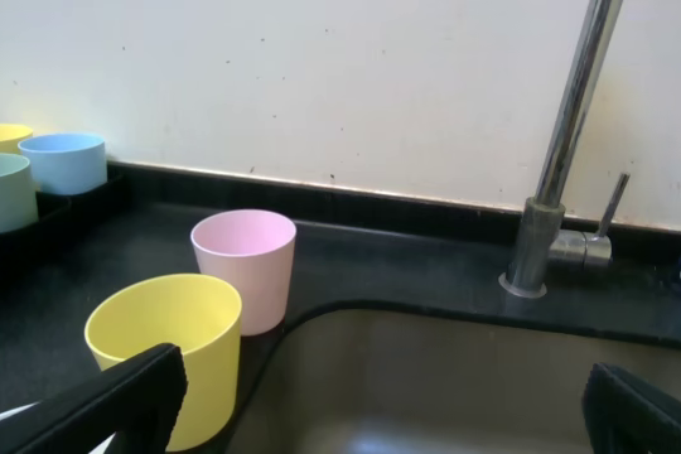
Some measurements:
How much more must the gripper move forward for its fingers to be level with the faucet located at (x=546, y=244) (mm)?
Approximately 294 mm.
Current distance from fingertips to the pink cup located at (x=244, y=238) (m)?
Approximately 0.296 m.
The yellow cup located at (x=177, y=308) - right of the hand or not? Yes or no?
No.
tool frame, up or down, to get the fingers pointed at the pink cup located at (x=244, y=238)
Down.
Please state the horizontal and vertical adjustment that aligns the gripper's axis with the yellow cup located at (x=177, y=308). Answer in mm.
139 mm left and 97 mm down.
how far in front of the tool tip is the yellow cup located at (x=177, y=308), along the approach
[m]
Approximately 0.142 m.
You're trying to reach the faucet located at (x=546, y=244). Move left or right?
Right.
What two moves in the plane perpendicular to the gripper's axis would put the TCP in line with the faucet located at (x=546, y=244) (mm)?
158 mm right and 132 mm down.
